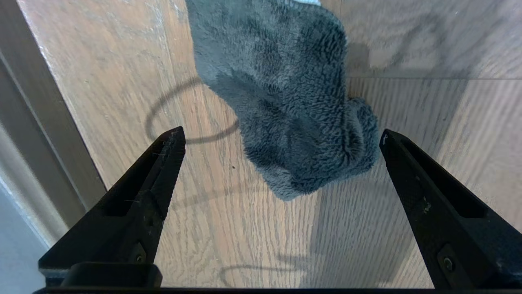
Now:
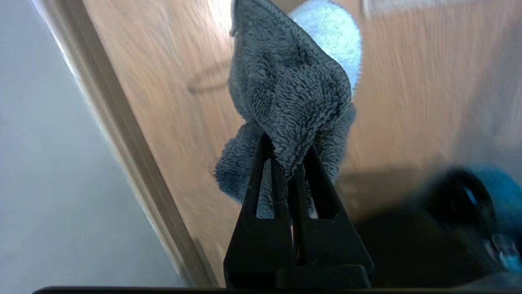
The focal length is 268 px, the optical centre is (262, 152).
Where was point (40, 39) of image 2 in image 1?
out of view
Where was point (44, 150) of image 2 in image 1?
out of view
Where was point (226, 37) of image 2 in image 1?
hidden
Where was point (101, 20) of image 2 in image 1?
[61, 62]
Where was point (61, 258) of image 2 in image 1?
out of view
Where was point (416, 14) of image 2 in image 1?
out of view
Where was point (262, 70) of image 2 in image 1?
moved
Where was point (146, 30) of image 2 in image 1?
[137, 92]
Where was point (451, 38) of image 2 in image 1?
out of view
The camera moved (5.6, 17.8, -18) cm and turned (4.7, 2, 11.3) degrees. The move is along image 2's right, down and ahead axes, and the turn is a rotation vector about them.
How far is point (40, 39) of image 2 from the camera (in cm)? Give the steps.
Same point in image 1: out of view, so can't triangulate
Depth ≈ 32.9 cm
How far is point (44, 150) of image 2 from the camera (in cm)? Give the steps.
Same point in image 1: out of view, so can't triangulate
Depth ≈ 31.8 cm
